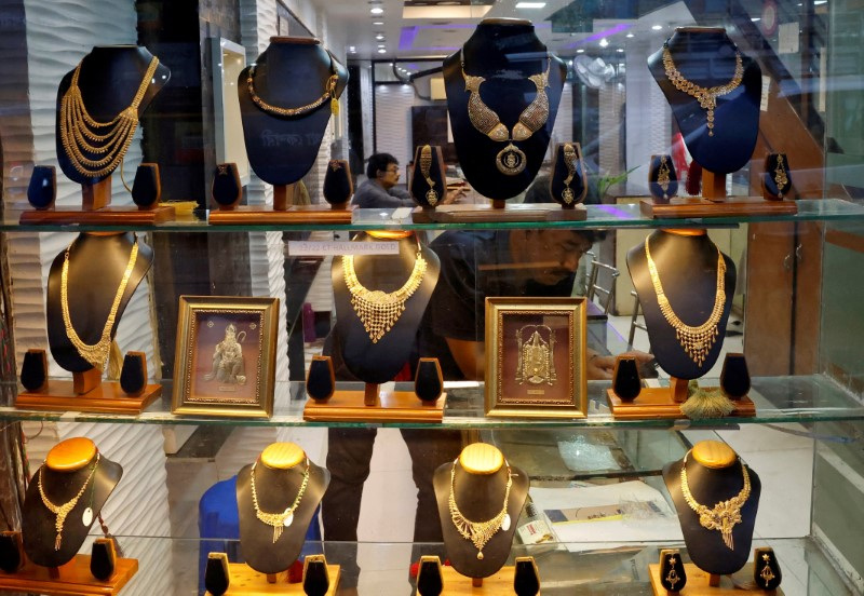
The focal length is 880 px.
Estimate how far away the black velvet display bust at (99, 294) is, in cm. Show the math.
Opposite edges: (126, 232), (64, 370)
Real size: about 27.7 cm
Size in pixels = sqrt((126 - 64)^2 + (370 - 232)^2) = 151 px
Distance = focal length * real size / size in pixels = 880 * 27.7 / 151 = 161.4 cm
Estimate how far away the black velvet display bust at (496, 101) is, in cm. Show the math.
Opposite edges: (523, 20), (479, 194)
Real size: about 30.9 cm
Size in pixels = sqrt((523 - 479)^2 + (194 - 20)^2) = 179 px
Distance = focal length * real size / size in pixels = 880 * 30.9 / 179 = 151.9 cm
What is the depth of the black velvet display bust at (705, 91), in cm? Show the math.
Opposite edges: (676, 28), (743, 168)
Real size: about 26.4 cm
Size in pixels = sqrt((743 - 676)^2 + (168 - 28)^2) = 155 px
Distance = focal length * real size / size in pixels = 880 * 26.4 / 155 = 149.9 cm
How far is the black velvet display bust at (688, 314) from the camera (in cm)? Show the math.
Opposite edges: (681, 229), (681, 379)
Real size: about 26.4 cm
Size in pixels = 379 - 229 = 150 px
Distance = focal length * real size / size in pixels = 880 * 26.4 / 150 = 154.9 cm
